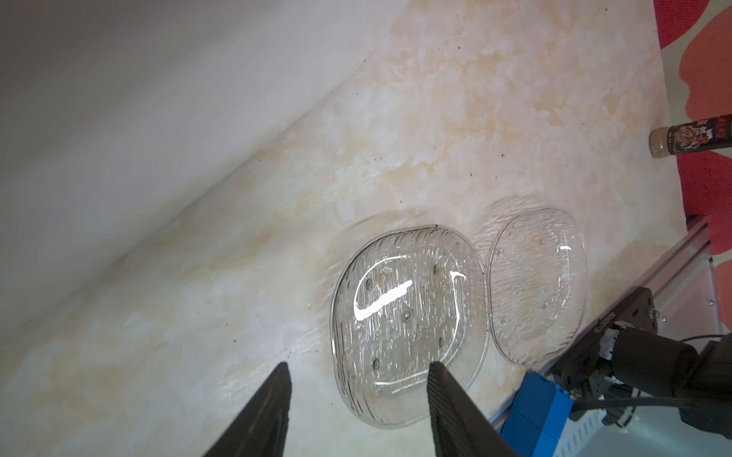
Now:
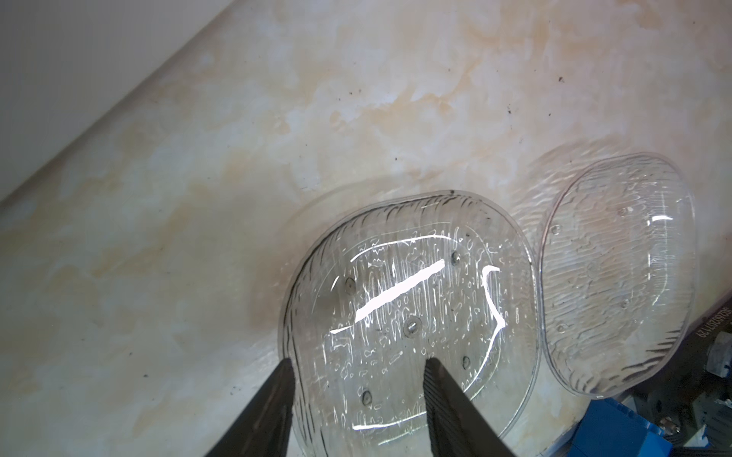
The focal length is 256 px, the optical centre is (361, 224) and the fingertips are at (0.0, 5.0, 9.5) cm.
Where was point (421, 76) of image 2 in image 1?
[418, 150]
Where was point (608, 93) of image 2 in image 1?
[532, 165]
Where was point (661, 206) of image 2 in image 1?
[564, 240]
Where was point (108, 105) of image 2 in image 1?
[235, 163]
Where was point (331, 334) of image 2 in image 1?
[355, 318]
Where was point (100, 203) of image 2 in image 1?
[220, 222]
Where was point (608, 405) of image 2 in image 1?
[535, 377]
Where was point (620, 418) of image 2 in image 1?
[541, 386]
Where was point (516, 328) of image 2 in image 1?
[474, 319]
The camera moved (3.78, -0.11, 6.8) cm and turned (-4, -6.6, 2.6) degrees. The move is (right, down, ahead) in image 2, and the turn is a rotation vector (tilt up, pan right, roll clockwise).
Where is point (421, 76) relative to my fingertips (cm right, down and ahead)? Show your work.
Match in image 1: (418, 150)
Lens distortion: small
Corrected for the turn = (418, 150) rotated by (4, 6.6, -2.6) degrees = (448, 124)
Shift in y = 124 - 76 = 48 px
Pixels from centre = 124 - 224 = -100 px
Depth = (focal length · move down - pixels from centre · move ahead) / shift = (256 · (-0.11) - (-100) · 6.8) / 48 = (-28.16 - (-680)) / 48 = 651.84 / 48 = 13.6 cm
Right of the camera ≈ 3.2 cm
Down from the camera ≈ -7.4 cm
From the fingertips = (right, down, depth) - fingertips = (3.2, -7.4, 13.6) - (0.0, 5.0, 9.5) = (3.2, -12.4, 4.1) cm
Between the fingers? no
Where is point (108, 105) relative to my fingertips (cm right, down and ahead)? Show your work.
Match in image 1: (235, 163)
Lens distortion: small
Corrected for the turn = (235, 163) rotated by (4, 6.6, -2.6) degrees = (265, 152)
Shift in x = 265 - 108 = 157 px
Pixels from centre = 265 - 361 = -96 px
Depth = (focal length · move right - pixels from centre · move ahead) / shift = (256 · 3.78 - (-96) · 6.8) / 157 = (967.68 - (-652.8)) / 157 = 1620.48 / 157 = 10.3 cm
Right of the camera ≈ -10.2 cm
Down from the camera ≈ -4.5 cm
From the fingertips = (right, down, depth) - fingertips = (-10.2, -4.5, 10.3) - (0.0, 5.0, 9.5) = (-10.2, -9.5, 0.8) cm
Between the fingers? no
